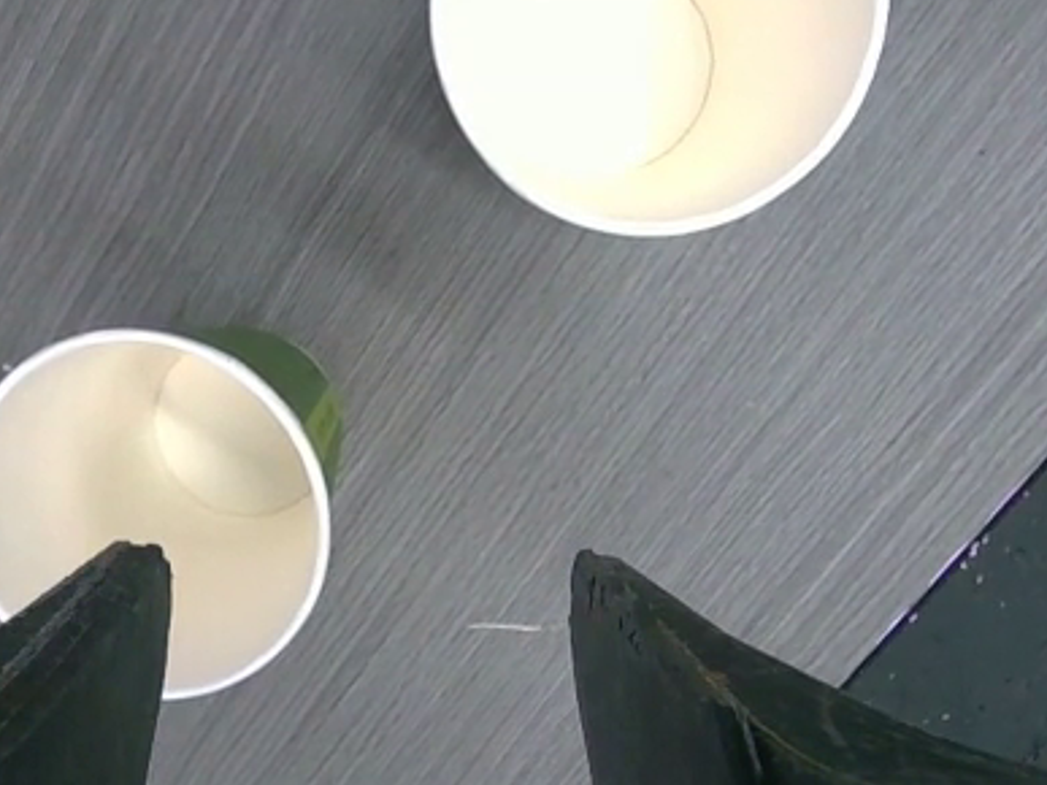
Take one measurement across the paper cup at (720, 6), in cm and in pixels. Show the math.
Physical size ~ 8.8 cm
Edge pixels: (431, 6), (888, 6)
Size in pixels = 888 - 431 = 457 px
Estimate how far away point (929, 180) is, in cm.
31.1
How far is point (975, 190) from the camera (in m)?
0.311
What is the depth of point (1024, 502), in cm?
32.9
